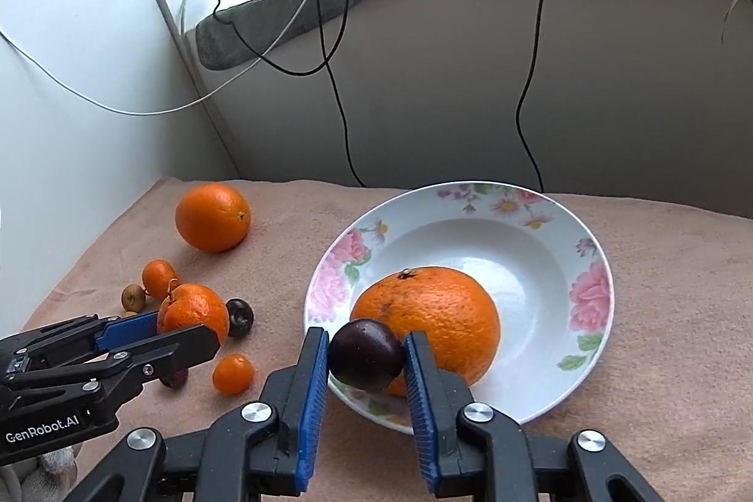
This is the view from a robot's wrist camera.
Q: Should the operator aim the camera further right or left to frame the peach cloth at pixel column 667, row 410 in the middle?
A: right
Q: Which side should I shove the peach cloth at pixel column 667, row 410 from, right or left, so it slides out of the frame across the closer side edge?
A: left
